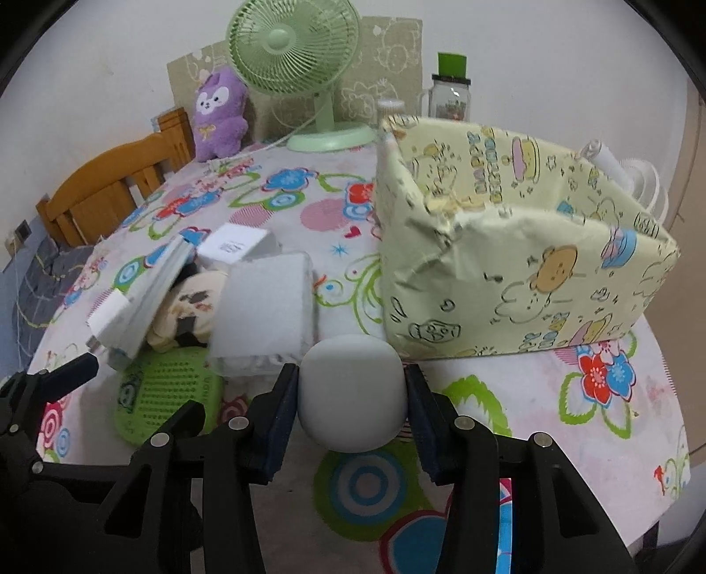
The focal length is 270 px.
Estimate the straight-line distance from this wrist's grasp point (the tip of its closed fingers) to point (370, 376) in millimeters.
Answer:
25

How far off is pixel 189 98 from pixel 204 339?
26.02 inches

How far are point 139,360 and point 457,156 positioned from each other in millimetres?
291

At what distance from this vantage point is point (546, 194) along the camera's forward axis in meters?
0.20

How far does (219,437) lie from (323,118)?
0.52 metres

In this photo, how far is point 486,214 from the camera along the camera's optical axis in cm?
7.1

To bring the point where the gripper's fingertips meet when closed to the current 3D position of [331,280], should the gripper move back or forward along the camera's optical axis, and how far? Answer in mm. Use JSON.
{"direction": "forward", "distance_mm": 70}

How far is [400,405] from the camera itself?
0.10 metres

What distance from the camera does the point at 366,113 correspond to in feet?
1.64

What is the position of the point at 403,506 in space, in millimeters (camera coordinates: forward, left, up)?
(99, -24, -95)

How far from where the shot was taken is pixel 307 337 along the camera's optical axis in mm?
138

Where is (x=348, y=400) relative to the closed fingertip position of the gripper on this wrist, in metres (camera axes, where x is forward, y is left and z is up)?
(-0.028, 0.002, -0.002)

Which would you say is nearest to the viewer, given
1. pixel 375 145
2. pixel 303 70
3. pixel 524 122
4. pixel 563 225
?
pixel 563 225

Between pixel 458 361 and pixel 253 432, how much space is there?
12.0cm

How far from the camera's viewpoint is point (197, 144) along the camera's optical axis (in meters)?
0.45

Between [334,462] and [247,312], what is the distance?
92 millimetres

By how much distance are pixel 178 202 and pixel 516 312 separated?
1.450 feet

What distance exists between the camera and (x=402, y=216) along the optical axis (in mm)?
87

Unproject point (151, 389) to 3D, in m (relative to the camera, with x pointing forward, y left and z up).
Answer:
(0.135, 0.130, -0.056)

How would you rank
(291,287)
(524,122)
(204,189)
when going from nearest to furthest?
(291,287), (204,189), (524,122)

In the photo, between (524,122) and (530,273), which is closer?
(530,273)

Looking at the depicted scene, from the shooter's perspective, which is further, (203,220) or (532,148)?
(203,220)

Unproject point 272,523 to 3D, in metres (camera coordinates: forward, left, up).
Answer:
(0.095, 0.038, -0.106)

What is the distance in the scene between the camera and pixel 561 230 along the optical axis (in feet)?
0.23

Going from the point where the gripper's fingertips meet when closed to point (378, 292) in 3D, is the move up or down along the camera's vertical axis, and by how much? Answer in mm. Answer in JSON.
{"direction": "up", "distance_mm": 43}

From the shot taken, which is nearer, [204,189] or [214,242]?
[214,242]

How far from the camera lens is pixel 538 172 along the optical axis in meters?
0.18
